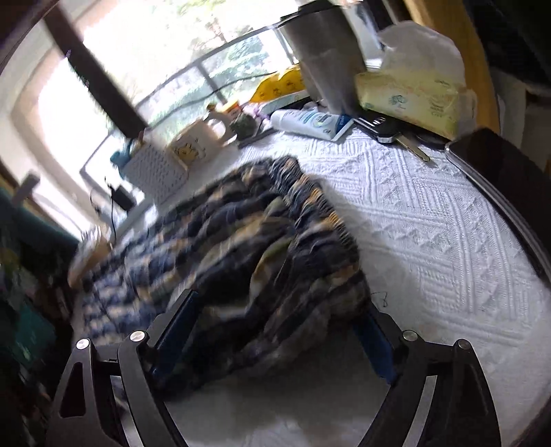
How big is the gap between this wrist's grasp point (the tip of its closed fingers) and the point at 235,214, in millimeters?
62

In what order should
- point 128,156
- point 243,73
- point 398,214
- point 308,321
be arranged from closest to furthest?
point 308,321, point 398,214, point 128,156, point 243,73

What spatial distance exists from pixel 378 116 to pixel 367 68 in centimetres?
7.1

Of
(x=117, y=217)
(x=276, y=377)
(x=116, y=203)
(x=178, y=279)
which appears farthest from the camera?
(x=117, y=217)

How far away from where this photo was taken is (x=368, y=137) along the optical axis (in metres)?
0.193

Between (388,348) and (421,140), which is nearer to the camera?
(388,348)

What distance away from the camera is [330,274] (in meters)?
0.091

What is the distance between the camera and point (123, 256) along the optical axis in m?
0.275

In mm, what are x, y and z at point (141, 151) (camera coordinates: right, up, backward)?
(-238, 154, -307)

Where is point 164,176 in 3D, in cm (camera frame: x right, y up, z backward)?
(-21.0, 11.4, -35.8)

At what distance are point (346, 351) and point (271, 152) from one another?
250 mm

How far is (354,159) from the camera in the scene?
184mm

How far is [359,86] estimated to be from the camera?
0.169 meters

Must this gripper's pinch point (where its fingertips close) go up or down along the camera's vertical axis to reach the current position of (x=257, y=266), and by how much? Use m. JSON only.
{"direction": "up", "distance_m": 0.021}

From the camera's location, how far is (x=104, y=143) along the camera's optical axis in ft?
4.364

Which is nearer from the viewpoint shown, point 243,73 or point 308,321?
point 308,321

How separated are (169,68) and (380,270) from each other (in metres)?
2.032

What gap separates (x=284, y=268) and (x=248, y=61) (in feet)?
6.772

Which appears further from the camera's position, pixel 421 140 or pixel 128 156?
pixel 128 156

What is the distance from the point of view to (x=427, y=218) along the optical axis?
0.381 ft

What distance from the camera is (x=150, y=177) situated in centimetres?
34.6

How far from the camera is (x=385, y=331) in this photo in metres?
0.072

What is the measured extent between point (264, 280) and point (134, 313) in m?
0.182

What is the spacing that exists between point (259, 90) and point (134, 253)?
33.8cm

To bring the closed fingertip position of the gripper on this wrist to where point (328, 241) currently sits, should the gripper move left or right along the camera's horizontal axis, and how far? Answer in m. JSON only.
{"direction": "right", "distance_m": 0.024}

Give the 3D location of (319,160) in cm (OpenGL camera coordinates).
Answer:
(4.8, 7.9, -20.9)

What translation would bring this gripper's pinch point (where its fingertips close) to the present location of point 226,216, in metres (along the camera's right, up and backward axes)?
(-0.035, 0.050, -0.020)
